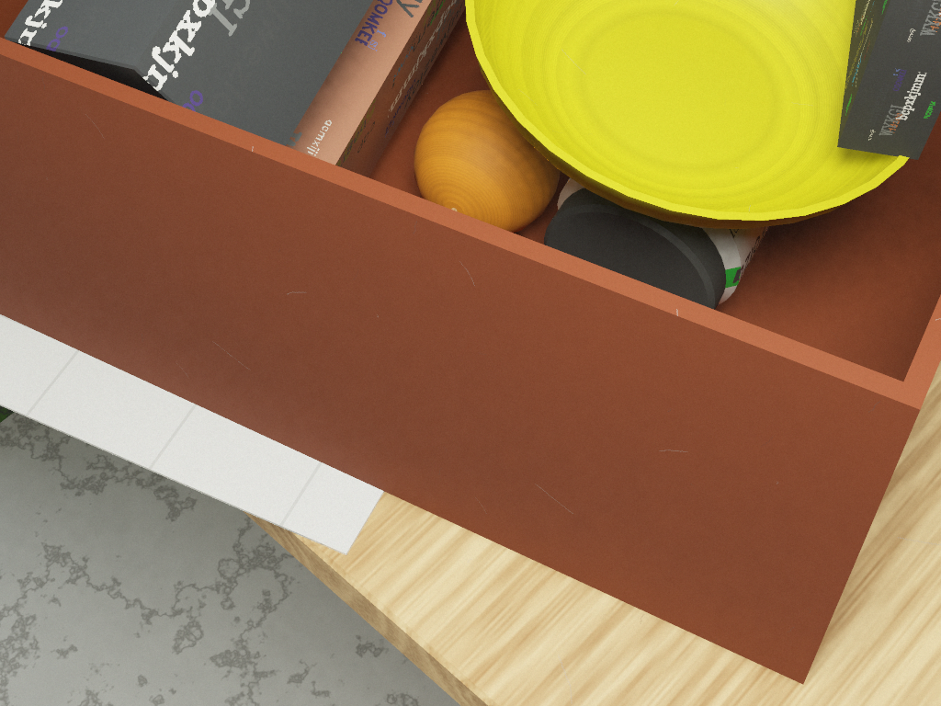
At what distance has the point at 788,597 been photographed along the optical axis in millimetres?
423

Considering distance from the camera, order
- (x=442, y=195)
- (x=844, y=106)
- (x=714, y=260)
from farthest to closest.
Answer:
(x=442, y=195) > (x=714, y=260) > (x=844, y=106)

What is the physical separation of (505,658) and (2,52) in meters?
0.259

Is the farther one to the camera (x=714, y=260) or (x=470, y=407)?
(x=714, y=260)

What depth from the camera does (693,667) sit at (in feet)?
1.537

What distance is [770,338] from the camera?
0.338 metres

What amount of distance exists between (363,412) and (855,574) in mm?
186

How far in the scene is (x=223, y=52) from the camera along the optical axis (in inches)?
16.58

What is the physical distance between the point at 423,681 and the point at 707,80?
2.486 feet

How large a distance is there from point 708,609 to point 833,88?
0.202 metres

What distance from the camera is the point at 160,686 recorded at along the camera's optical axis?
115.9 centimetres

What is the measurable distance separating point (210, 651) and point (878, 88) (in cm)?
89.5

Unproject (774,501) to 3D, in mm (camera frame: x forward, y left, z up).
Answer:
(386, -87, -42)

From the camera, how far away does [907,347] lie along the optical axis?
53.9cm

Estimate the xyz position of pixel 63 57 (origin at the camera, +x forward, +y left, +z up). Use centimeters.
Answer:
(42.6, 12.8, 9.3)

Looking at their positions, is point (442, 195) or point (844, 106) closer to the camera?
point (844, 106)

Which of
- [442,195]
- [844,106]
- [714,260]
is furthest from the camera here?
[442,195]

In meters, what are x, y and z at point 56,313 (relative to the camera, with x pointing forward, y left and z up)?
(0.539, 0.165, 0.016)

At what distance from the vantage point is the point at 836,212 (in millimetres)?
582

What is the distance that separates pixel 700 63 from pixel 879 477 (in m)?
0.219

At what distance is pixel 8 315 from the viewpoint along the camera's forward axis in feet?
1.856

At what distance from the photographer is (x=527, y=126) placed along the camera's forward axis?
444mm

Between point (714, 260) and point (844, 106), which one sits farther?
point (714, 260)
